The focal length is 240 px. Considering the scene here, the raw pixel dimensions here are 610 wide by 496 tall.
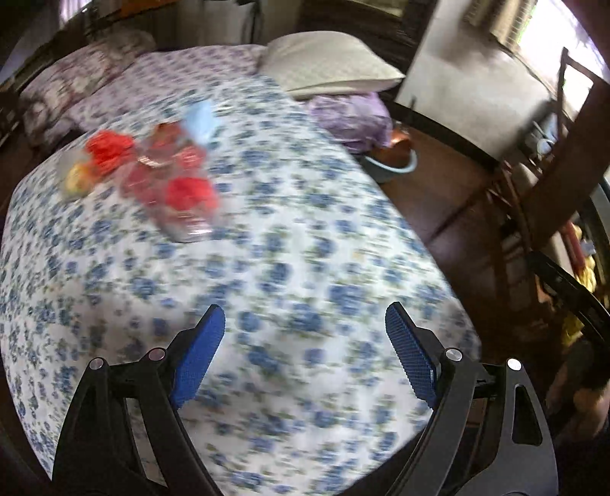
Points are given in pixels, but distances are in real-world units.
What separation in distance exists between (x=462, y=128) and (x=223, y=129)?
5.455ft

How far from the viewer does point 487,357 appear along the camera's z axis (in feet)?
2.26

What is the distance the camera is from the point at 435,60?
0.90 metres

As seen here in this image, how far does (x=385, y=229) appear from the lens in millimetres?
204

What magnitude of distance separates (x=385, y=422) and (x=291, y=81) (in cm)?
60.8

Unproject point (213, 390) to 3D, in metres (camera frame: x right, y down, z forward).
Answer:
(-0.059, 0.094, 0.121)

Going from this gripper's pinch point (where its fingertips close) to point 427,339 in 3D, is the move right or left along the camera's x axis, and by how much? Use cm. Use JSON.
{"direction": "right", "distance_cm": 4.8}

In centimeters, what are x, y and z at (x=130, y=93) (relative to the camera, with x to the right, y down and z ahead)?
(-64.8, -55.7, 54.8)

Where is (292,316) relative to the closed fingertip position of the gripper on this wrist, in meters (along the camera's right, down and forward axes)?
(-0.009, 0.015, 0.024)

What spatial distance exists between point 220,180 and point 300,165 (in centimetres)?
7.8

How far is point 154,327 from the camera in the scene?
130 millimetres

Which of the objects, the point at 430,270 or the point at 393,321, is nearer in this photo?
the point at 393,321

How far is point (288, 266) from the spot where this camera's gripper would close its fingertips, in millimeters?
46

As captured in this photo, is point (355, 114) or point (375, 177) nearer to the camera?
point (355, 114)

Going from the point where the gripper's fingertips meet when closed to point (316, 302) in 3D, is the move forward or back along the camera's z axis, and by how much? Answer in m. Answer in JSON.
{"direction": "forward", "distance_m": 0.032}

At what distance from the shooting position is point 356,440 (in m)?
0.12

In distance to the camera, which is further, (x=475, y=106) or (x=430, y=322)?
(x=475, y=106)

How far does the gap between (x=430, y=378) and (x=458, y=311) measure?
0.16 meters

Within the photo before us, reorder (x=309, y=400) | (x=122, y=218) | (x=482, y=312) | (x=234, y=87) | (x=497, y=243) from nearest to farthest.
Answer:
(x=309, y=400)
(x=122, y=218)
(x=234, y=87)
(x=497, y=243)
(x=482, y=312)

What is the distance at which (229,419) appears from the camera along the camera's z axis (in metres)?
0.11

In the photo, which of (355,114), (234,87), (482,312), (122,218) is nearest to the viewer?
(122,218)

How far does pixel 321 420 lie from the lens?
124 millimetres

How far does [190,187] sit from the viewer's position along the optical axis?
0.510ft

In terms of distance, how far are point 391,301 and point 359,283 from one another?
0.03 metres

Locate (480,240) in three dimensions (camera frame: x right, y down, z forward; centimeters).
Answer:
(91.8, -1.8, 98.7)

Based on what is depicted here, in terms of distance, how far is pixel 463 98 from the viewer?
1029mm

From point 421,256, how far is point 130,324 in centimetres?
24.8
